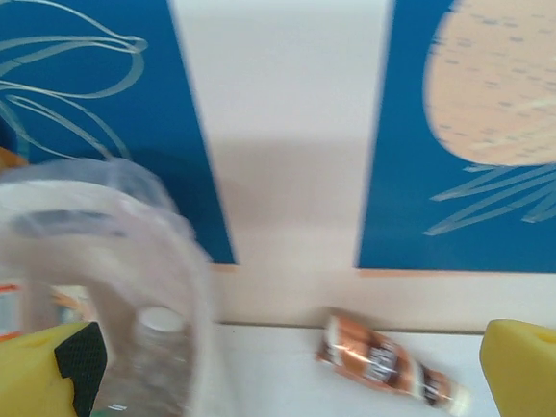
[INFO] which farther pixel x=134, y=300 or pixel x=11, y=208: pixel x=134, y=300
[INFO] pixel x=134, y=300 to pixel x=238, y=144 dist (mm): 157
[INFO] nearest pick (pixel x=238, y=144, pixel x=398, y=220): pixel x=238, y=144
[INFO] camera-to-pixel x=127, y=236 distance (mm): 276
